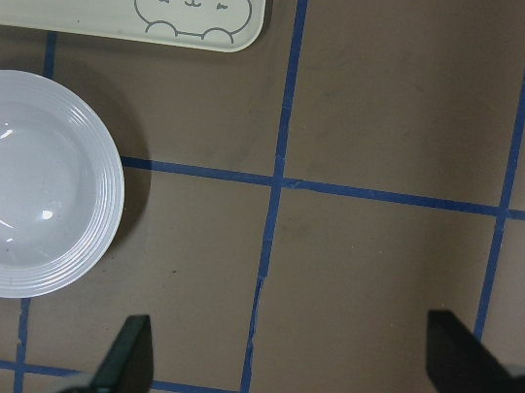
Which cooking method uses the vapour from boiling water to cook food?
Steaming

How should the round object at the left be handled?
It should be gripped gently but securely by its rim and kept level when lifted, as it may be breakable.

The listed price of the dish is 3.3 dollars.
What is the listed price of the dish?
3.3 dollars

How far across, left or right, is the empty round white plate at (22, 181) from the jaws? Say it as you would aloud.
Left: two hundred forty-eight millimetres

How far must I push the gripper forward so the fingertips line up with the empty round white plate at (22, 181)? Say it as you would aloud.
Three hundred three millimetres

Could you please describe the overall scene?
The scene is viewed from above and shows a brown surface divided into a grid by dark blue lines. A round white dish lies at the left, and a pale item decorated with a cartoon animal face is partly visible at the top. Two dark gripper fingers extend into view along the lower edge.

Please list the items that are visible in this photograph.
The photograph shows a round white dish, part of a pale tray with a cartoon animal design, a brown surface marked with dark blue lines, and dark gripper fingers at the lower edge.

